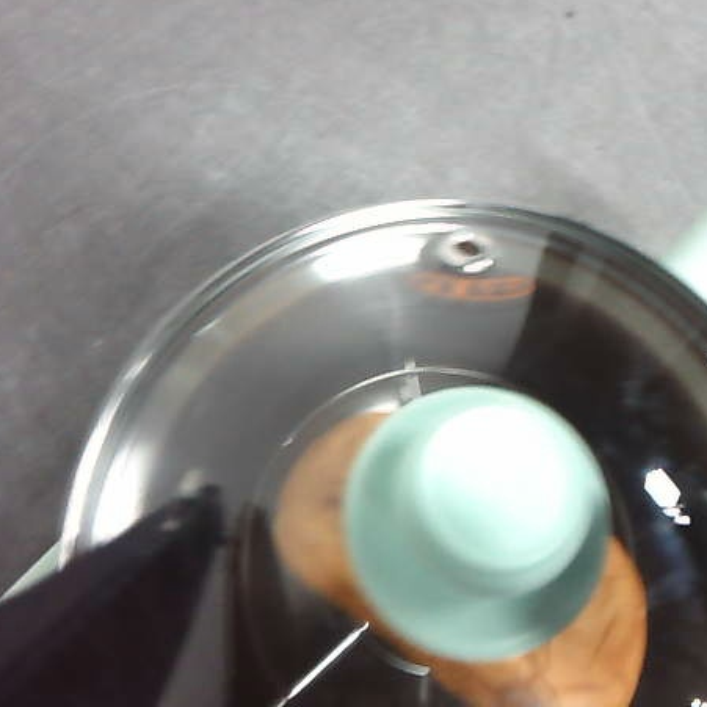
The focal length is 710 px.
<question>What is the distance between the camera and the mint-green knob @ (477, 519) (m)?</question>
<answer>0.109 meters</answer>
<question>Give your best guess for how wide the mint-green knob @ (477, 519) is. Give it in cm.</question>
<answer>4.7 centimeters</answer>
